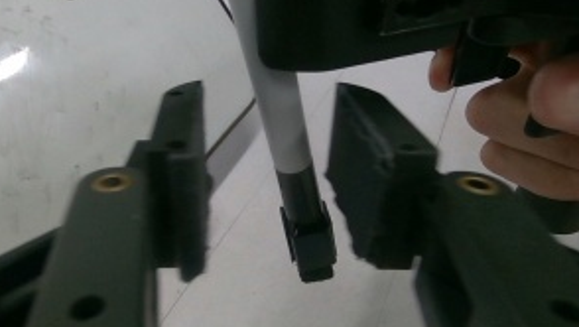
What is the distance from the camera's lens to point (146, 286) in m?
0.061

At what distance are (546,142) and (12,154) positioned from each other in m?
0.191

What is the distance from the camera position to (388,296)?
245 millimetres

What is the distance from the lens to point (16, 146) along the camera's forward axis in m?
0.155

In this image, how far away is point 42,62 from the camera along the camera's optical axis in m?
0.169

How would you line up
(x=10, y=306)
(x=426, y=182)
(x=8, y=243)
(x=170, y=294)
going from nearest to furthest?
(x=10, y=306), (x=426, y=182), (x=8, y=243), (x=170, y=294)

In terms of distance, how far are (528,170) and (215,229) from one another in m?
0.153

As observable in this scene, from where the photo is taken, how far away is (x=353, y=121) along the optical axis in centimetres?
10.2

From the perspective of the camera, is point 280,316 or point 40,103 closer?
point 40,103

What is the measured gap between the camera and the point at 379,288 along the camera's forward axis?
247 millimetres

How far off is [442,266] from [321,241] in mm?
50

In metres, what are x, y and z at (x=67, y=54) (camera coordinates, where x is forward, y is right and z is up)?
(0.179, -0.098, 0.049)

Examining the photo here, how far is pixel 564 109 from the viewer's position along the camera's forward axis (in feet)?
0.405

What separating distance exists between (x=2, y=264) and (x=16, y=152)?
107 mm

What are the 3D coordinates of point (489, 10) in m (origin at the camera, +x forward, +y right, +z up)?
(0.112, 0.050, 0.038)

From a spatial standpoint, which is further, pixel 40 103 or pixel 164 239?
pixel 40 103

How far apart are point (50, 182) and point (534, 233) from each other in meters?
0.162

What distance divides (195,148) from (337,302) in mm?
170

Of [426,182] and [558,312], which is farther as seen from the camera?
[426,182]

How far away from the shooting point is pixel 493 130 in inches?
6.40

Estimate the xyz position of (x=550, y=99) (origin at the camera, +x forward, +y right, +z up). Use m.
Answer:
(0.125, 0.071, 0.018)

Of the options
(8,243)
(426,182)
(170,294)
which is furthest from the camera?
(170,294)

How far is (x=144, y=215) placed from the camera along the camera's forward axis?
7.1 cm
